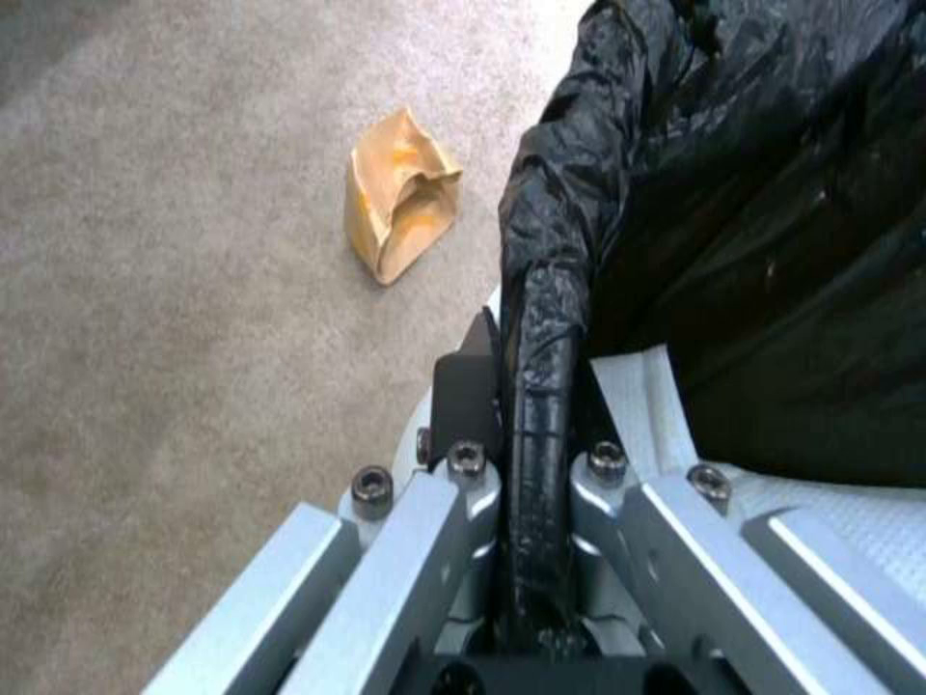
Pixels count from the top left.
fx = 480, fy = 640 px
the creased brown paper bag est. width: 14.3 centimeters
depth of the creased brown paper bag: 58.0 centimeters
